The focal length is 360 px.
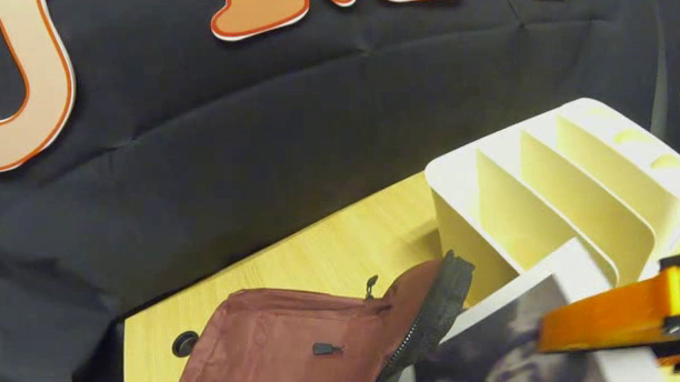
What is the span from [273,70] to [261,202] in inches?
9.36

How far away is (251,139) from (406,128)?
0.26m

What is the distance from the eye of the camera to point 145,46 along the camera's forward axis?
0.35m

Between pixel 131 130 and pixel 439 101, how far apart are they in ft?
1.55

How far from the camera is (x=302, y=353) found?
346mm

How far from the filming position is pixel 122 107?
1.232ft

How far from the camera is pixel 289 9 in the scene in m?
0.39

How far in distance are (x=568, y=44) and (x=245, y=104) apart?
2.253 feet

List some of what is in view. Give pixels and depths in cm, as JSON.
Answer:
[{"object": "wooden table", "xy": [312, 254], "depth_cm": 59.5}]

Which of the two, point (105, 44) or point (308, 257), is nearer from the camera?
point (105, 44)

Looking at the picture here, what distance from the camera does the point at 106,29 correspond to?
309 millimetres

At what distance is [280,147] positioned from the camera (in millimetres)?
514

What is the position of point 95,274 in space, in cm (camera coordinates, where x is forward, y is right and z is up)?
(49.2, -42.6, -14.1)

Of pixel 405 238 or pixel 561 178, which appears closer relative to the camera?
pixel 561 178

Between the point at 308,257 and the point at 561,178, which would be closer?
the point at 561,178

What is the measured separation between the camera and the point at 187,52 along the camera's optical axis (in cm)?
37.5

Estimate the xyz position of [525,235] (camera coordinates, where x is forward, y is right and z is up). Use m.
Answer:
(0.388, 0.225, -0.055)

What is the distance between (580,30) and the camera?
59.4 cm
